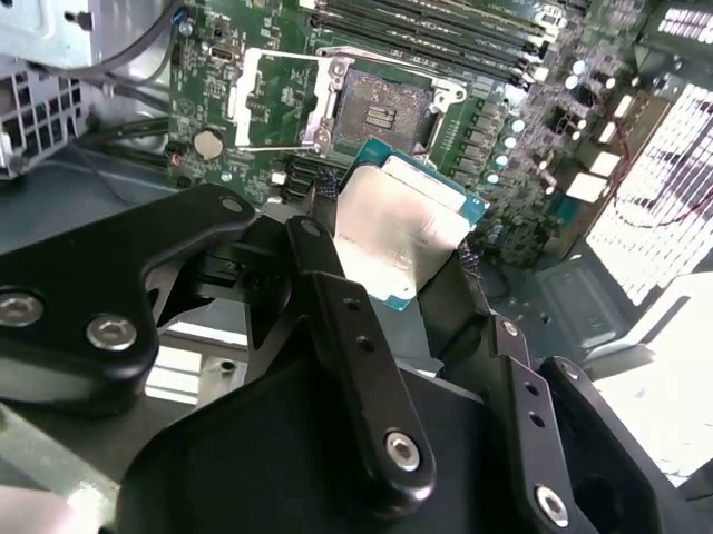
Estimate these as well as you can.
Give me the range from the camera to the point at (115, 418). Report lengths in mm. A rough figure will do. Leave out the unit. 61
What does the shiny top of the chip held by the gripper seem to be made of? It seems to be made of metal.
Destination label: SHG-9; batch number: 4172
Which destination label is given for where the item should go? The destination label is SHG-9.
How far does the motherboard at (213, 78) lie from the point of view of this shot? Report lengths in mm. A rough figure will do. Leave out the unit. 293
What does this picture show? A black gripper holds a CPU in front of a green motherboard with an empty-looking socket inside a computer case.
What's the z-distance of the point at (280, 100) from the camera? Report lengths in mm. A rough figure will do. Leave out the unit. 301
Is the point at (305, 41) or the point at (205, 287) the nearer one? point at (205, 287)
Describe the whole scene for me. A black robotic gripper is holding a silver-topped computer processor with green edges. Beyond it is a green motherboard with a CPU socket, memory slots and a round coin battery, set inside a metal case. Bright light comes through a grille on the right.
